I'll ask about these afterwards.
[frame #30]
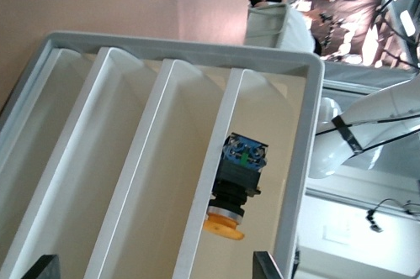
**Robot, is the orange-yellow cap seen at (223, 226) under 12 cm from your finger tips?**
Yes.

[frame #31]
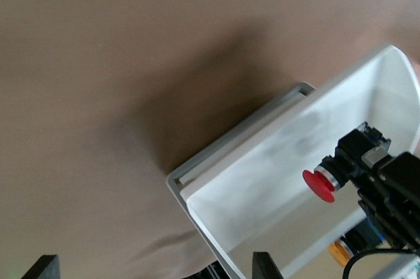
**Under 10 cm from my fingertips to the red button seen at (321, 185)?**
No.

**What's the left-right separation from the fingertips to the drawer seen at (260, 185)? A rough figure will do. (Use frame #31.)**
13 cm right.

